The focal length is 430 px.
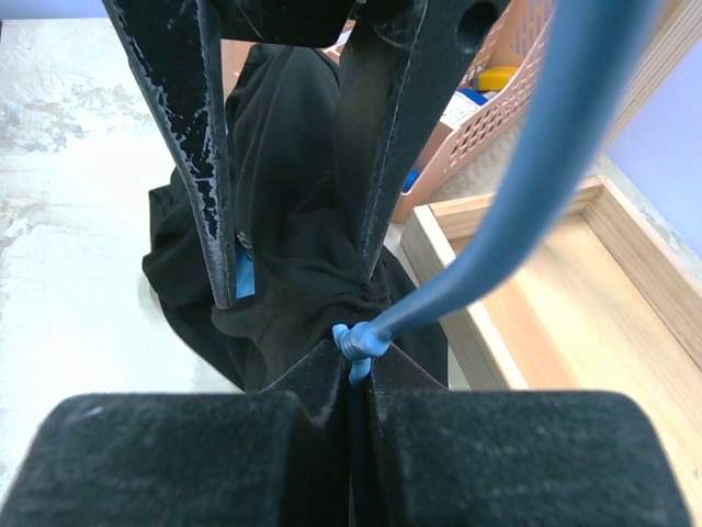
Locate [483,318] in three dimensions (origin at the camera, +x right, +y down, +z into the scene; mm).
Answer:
(97, 39, 335)

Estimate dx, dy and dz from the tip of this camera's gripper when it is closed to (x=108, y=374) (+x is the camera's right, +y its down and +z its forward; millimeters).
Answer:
(-186, 63, 169)

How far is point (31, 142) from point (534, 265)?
20.69 inches

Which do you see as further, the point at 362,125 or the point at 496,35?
the point at 496,35

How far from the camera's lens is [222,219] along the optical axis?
4.11 inches

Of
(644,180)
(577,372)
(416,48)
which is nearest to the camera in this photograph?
(416,48)

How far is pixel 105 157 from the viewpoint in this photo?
43.4cm

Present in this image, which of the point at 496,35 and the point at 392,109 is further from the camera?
the point at 496,35

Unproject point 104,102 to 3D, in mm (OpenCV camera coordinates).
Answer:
(-284, -187, 477)

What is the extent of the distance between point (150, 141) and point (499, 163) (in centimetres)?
40.0

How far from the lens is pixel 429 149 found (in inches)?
16.98

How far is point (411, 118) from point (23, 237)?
16.05 inches

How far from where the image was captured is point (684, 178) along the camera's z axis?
49.2 cm

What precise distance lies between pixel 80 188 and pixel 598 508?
0.483 m

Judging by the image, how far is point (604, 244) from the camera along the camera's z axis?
46.2cm

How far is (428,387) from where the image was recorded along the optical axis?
0.268 ft

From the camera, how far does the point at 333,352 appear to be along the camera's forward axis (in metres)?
0.101

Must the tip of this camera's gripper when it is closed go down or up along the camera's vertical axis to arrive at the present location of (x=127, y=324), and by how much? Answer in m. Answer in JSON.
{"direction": "down", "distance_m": 0.028}

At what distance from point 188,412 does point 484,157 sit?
540 mm

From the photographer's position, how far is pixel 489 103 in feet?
1.432

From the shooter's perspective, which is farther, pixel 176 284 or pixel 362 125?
pixel 176 284

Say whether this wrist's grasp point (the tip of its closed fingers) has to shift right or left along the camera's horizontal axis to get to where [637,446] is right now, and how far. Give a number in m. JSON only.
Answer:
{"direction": "right", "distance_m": 0.022}

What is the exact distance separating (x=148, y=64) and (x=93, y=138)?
0.449m

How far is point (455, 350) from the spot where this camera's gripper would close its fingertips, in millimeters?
240

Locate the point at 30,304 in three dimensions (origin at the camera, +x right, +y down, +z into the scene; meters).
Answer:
(-0.262, 0.028, 0.339)

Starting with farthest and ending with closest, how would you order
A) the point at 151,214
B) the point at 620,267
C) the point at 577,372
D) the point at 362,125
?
the point at 620,267, the point at 151,214, the point at 577,372, the point at 362,125

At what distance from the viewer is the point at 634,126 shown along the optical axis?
0.535 m
